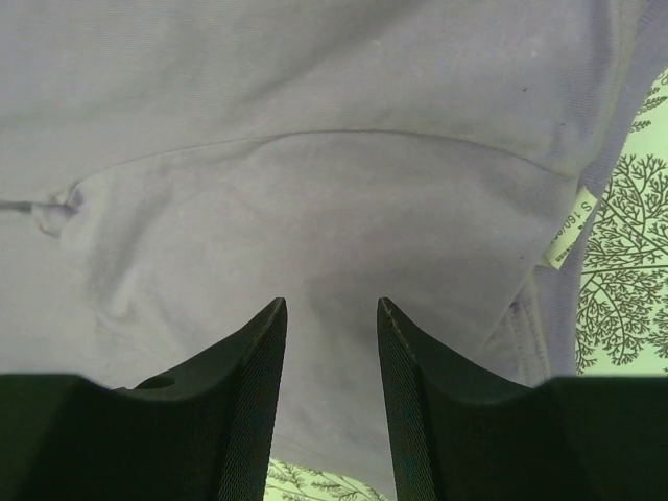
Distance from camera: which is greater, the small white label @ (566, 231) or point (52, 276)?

point (52, 276)

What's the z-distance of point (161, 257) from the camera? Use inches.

8.0

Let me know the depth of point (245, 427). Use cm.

8.3

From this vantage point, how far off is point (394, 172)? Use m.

0.155

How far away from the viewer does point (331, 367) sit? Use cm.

19.5

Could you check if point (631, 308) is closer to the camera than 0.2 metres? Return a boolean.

true

